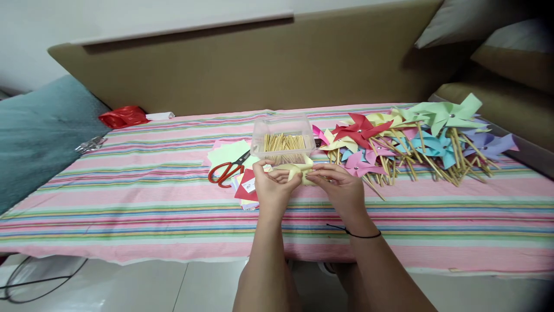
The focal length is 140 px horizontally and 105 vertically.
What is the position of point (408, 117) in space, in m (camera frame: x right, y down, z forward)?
(0.327, -0.124, 0.331)

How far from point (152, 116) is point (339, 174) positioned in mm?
925

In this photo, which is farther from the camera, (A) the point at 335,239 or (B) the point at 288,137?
(B) the point at 288,137

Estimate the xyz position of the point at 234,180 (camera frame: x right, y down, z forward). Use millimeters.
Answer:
(-97, 83, 366)

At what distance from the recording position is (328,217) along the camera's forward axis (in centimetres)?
31.3

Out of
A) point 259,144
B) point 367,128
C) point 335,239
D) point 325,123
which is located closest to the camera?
point 335,239

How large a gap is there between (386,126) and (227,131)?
51.3 centimetres

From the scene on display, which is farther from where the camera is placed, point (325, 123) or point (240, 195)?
point (325, 123)

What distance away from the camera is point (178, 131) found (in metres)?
0.600

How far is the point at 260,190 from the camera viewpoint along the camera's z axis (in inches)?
8.93

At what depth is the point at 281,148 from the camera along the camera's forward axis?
1.462 feet

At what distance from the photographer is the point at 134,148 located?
0.553m

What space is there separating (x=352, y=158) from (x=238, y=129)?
0.431m

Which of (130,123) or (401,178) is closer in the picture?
(401,178)

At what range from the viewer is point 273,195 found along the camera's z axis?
0.218 meters

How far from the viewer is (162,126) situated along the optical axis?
2.167 ft

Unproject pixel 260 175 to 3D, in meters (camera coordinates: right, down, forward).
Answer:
(-0.019, 0.043, 0.233)

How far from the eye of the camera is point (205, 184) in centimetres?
40.2

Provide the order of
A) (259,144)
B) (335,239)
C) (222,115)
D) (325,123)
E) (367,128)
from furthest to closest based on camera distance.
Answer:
(222,115) → (325,123) → (259,144) → (367,128) → (335,239)

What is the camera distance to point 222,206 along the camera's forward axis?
1.171ft

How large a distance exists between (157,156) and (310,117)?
0.617 meters

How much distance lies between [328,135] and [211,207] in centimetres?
42.0

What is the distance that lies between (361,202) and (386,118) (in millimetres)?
308
